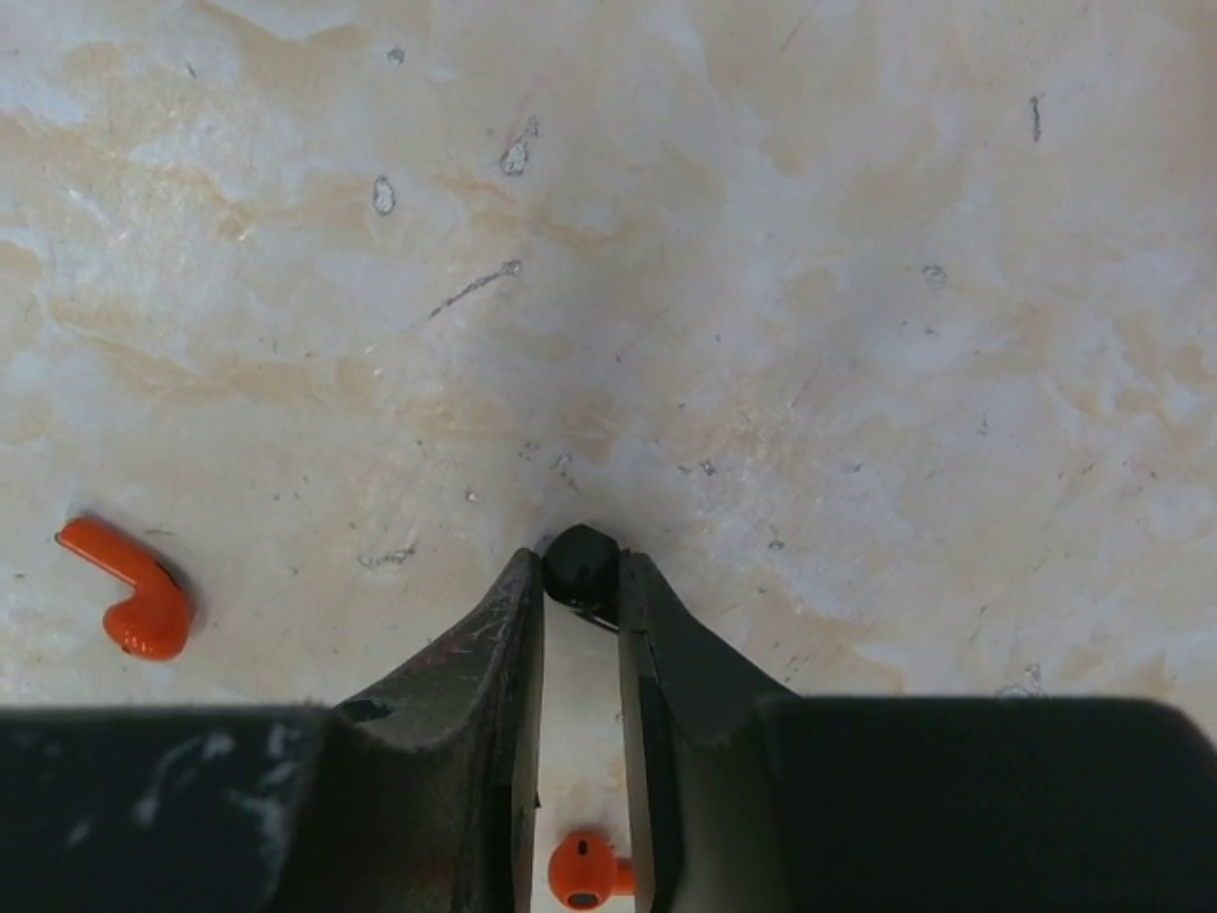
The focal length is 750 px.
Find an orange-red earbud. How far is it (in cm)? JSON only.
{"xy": [149, 622], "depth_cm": 14.3}
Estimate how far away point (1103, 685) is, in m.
0.164
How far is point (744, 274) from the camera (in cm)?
13.6
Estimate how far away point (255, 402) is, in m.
0.140
